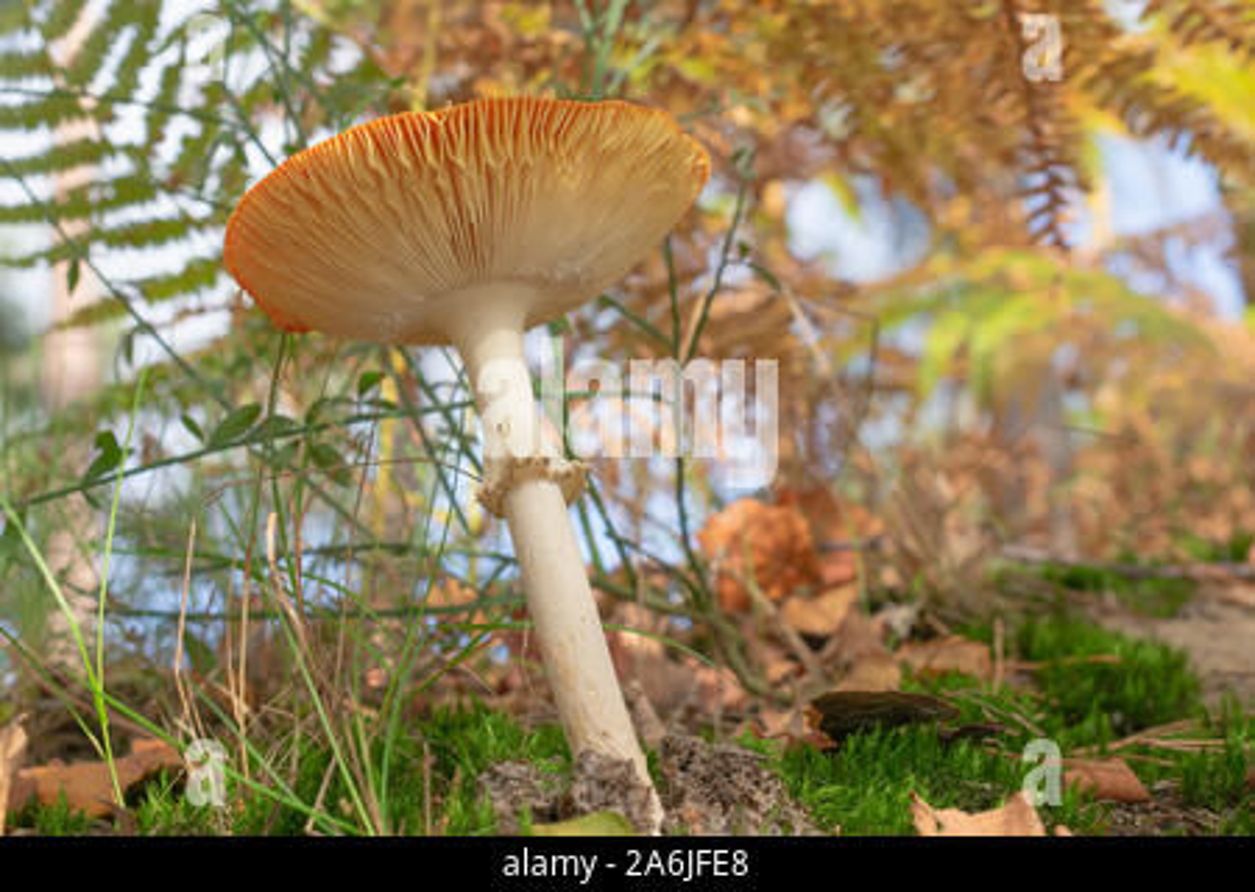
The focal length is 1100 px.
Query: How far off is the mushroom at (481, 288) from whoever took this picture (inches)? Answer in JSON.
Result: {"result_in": 10.5}
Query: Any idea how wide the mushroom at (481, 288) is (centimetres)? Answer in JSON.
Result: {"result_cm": 10.3}
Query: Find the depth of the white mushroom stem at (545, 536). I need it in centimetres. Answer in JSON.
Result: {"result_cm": 25.6}
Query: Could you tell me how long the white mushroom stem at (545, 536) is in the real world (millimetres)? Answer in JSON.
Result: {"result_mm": 129}
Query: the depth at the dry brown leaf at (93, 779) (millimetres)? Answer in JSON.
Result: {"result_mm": 285}
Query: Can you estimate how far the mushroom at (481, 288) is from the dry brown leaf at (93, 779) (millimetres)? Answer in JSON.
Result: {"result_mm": 162}
